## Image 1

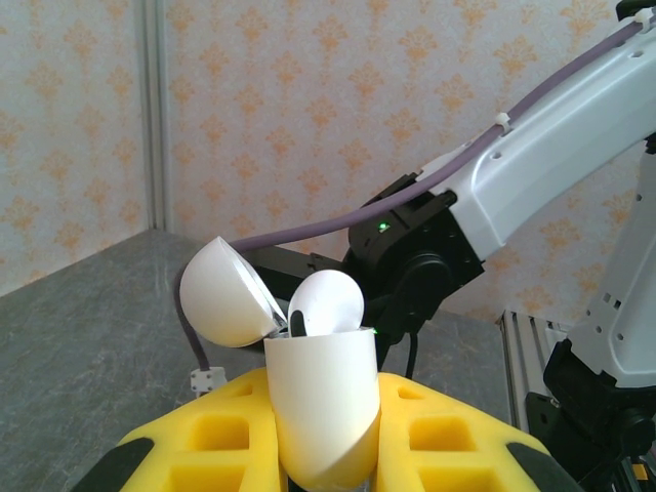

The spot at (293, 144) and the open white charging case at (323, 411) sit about 70.2 centimeters from each other.
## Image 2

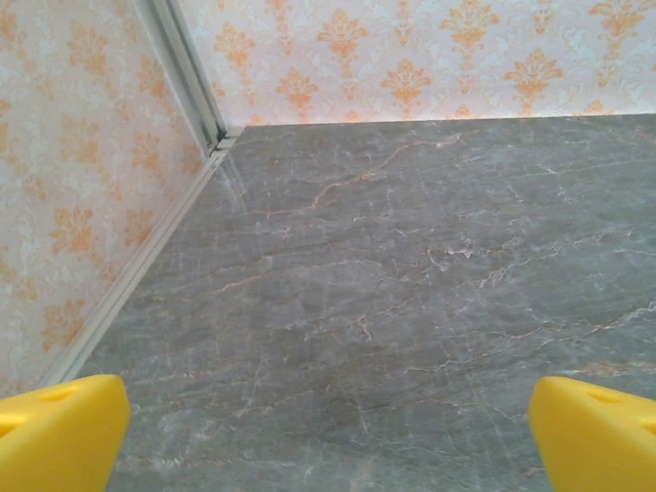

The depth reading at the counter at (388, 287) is 32.9 centimeters.
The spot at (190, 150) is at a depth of 58.5 centimeters.
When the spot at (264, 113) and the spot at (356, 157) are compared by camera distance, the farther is the spot at (264, 113).
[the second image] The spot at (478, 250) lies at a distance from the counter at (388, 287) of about 8.2 centimeters.
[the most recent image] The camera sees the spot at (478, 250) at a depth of 33.7 centimeters.
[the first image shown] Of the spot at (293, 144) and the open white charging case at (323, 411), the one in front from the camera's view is the open white charging case at (323, 411).
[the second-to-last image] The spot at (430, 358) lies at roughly 57.1 centimeters from the camera.
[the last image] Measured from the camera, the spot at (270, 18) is 48.1 centimeters away.
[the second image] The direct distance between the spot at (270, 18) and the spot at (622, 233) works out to 43.2 centimeters.
